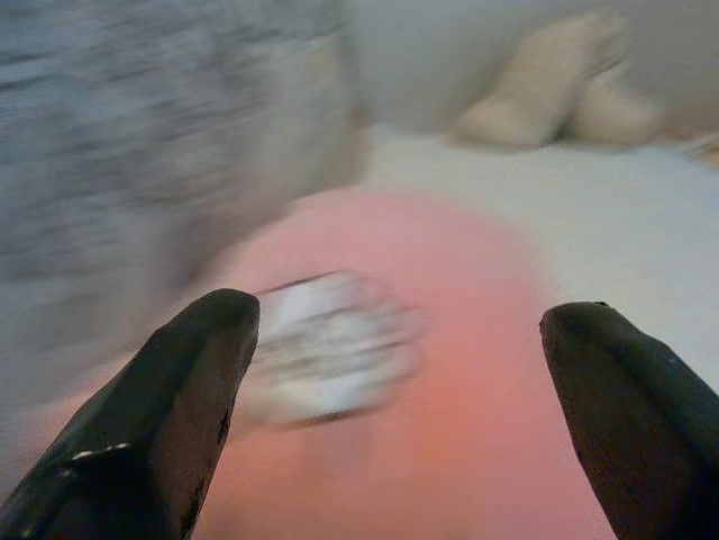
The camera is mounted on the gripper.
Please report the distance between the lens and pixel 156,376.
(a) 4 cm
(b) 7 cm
(b) 7 cm
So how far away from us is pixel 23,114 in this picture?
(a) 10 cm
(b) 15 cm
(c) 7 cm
(b) 15 cm
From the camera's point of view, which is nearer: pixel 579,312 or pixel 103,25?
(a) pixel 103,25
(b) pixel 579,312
(b) pixel 579,312
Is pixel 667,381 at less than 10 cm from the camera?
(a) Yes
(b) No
(a) Yes
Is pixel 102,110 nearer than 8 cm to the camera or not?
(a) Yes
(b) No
(b) No
